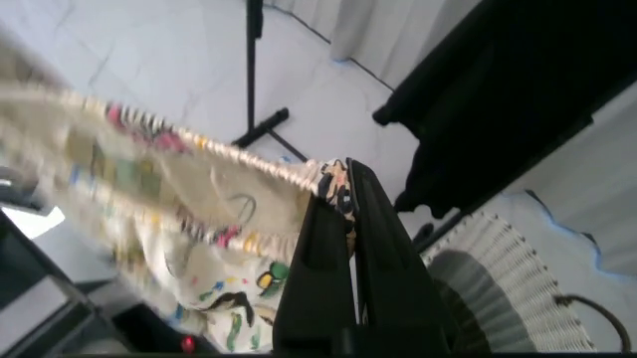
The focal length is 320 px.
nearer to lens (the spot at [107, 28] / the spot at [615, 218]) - the spot at [615, 218]
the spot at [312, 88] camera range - 1.44 meters
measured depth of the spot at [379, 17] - 1.35 meters
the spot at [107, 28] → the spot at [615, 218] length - 2.15 meters
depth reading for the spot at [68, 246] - 0.92 meters
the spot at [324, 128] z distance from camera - 1.33 meters
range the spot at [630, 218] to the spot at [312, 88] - 1.27 meters
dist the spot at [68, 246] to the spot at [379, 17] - 1.38 meters
